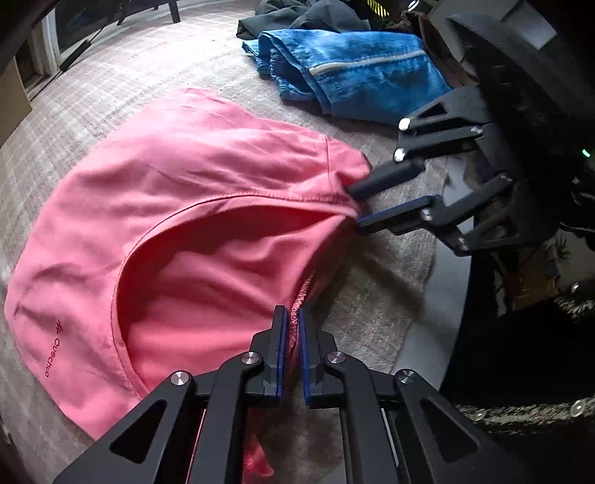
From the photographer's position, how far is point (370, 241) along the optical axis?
7.31 inches

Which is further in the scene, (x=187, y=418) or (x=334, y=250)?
(x=334, y=250)

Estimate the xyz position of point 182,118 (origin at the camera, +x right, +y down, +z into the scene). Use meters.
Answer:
(-0.102, -0.119, 0.165)

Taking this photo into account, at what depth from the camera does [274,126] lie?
18.7 centimetres

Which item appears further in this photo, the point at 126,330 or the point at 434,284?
the point at 434,284

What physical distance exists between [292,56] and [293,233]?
9.42 inches

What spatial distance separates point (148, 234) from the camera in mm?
117

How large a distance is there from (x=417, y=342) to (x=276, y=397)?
0.163m

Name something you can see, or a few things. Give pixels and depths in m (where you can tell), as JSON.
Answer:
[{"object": "folded blue garment", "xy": [356, 75], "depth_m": 0.206}, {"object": "beige carpet", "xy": [123, 70]}]

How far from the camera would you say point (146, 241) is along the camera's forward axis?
11.6cm

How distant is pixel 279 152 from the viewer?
0.539 ft

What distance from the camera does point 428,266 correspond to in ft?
0.659

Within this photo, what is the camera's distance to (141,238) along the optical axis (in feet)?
0.386

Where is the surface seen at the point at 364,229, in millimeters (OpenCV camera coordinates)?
(47, -14, 147)

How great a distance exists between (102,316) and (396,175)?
20.5cm

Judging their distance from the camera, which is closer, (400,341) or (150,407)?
(150,407)

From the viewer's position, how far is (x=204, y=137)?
0.508 feet

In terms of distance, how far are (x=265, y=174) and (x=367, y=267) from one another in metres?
0.106
